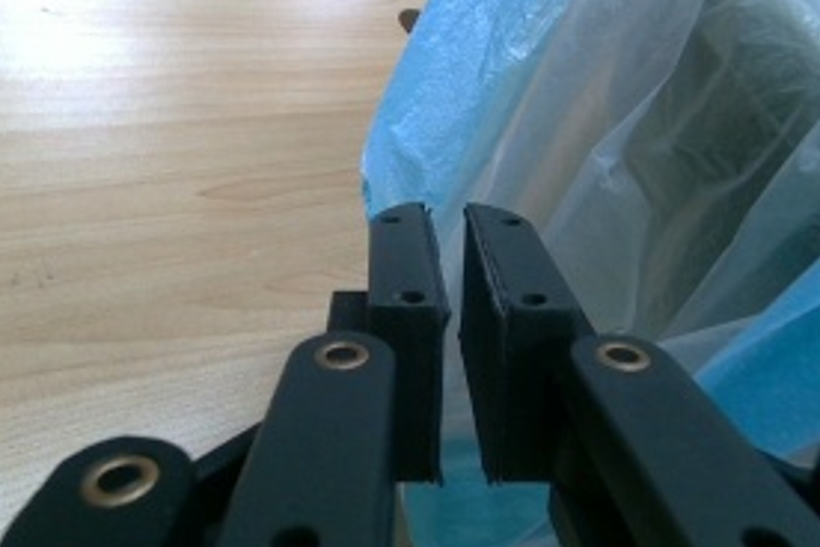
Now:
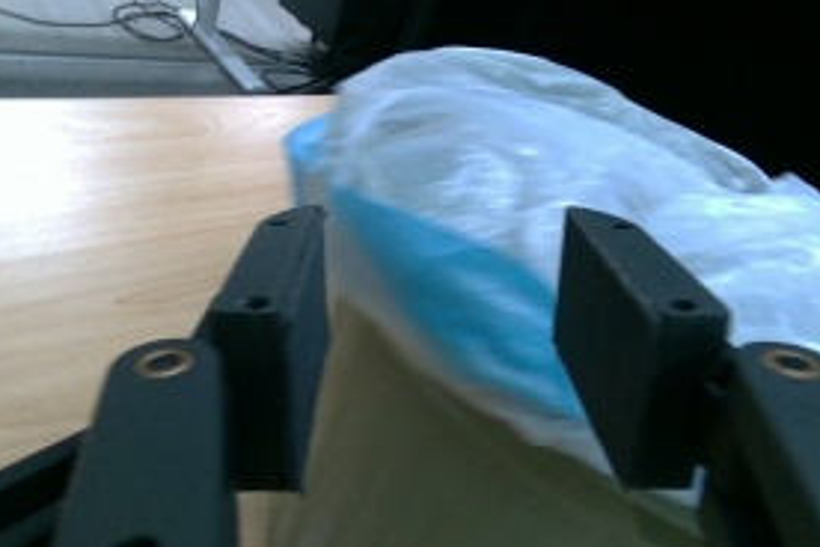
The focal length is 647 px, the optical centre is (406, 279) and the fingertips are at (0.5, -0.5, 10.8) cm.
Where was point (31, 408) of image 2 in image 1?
[98, 320]
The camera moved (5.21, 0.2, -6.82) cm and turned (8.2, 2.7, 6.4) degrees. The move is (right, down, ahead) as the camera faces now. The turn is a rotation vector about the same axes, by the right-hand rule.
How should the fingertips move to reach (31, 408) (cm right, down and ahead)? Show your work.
Same point in image 1: (98, 320)
Lens distortion: small
Without the rotation = (98, 320) rotated by (-8.2, -2.7, -6.4) degrees = (64, 454)
Shift in y = 454 - 408 = 46 px
Pixels from centre = 454 - 279 = 175 px
Depth = (focal length * move down - pixels from centre * move ahead) / shift = (647 * 0.2 - 175 * (-6.82)) / 46 = (129.4 - (-1193.5)) / 46 = 1322.9 / 46 = 28.8 cm
Right of the camera: about -16.9 cm
Down from the camera: about 5.8 cm
From the fingertips = (right, down, depth) - fingertips = (-16.9, 5.8, 28.8) - (0.5, -0.5, 10.8) = (-17.4, 6.3, 18.0) cm
If I closed now, would that point be between the fingertips? no
